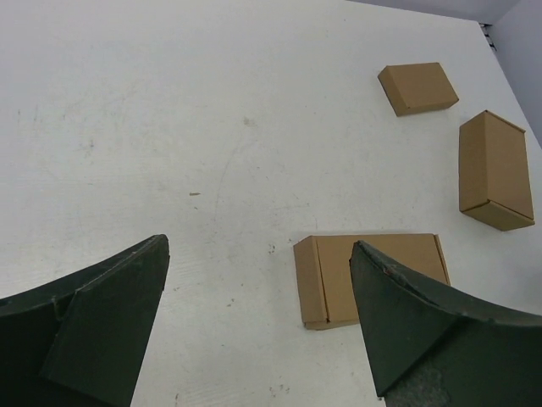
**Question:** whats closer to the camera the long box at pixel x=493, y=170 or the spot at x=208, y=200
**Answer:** Looks like the spot at x=208, y=200.

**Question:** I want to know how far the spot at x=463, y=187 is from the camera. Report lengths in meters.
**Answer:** Looks like 0.54 meters.

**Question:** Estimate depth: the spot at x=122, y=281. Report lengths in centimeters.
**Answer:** The depth is 10 centimeters.

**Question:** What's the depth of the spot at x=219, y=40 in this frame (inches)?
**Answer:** Its depth is about 19 inches.

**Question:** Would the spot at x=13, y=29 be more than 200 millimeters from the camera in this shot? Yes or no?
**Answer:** Yes.

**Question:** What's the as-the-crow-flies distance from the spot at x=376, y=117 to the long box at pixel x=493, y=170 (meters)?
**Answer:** 0.20 meters

